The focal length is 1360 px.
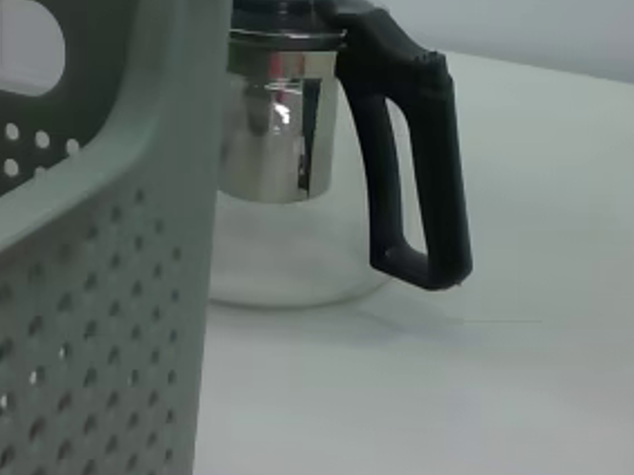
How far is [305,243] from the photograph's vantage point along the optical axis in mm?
566

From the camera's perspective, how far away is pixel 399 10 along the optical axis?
96.3 cm

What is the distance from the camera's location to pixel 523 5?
93.0 cm

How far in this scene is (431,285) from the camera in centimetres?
53.4

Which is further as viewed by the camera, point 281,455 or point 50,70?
point 50,70

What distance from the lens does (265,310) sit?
0.55 meters

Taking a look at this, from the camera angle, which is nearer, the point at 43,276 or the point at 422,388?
the point at 43,276

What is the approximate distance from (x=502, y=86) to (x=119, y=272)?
2.117 ft

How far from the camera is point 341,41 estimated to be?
1.703 ft

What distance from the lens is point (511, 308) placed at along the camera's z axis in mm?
575

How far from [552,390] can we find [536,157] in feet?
0.87

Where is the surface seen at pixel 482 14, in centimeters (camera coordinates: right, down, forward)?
(11.5, -15.5, 94.2)

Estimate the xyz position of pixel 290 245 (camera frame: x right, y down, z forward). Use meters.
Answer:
(-0.011, 0.003, 0.563)

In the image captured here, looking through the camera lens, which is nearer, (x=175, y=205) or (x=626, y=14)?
(x=175, y=205)

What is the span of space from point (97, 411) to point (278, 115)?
27.3cm

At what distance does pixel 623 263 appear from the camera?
0.63 meters

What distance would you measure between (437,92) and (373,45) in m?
0.03

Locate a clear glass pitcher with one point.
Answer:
(312,160)
